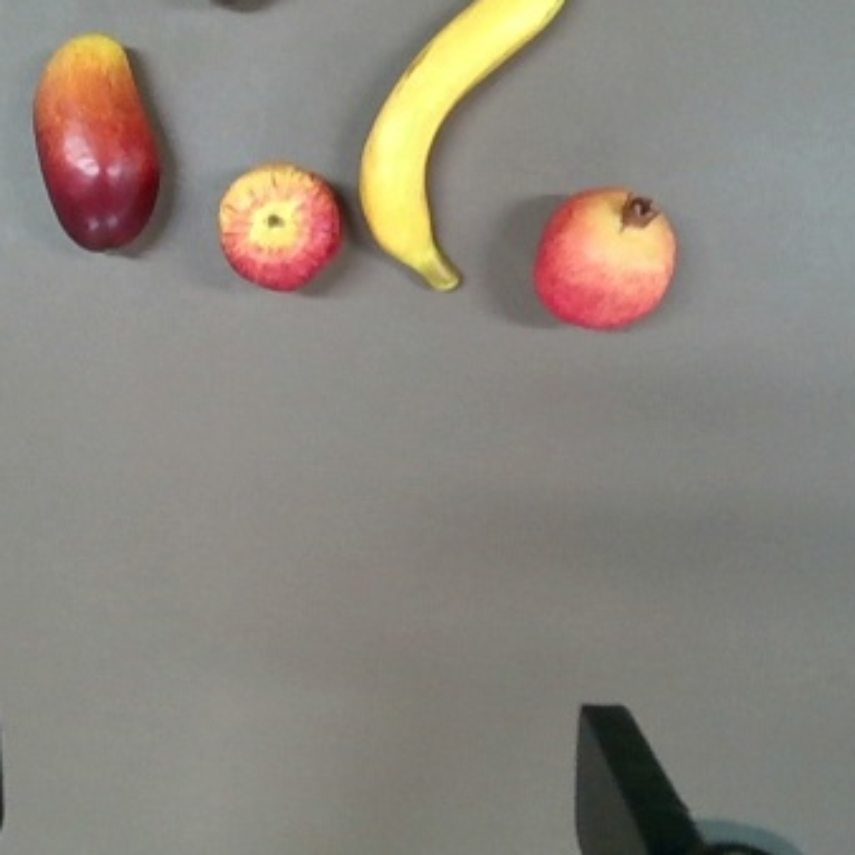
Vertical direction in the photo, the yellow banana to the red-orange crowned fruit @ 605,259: down.
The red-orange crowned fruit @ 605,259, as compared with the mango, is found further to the right in the image.
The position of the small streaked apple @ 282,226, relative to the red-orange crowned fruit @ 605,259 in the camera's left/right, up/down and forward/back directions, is 0.17 meters left, 0.02 meters up and 0.01 meters forward.
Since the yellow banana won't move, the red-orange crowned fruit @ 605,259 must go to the left in the image to meet it.
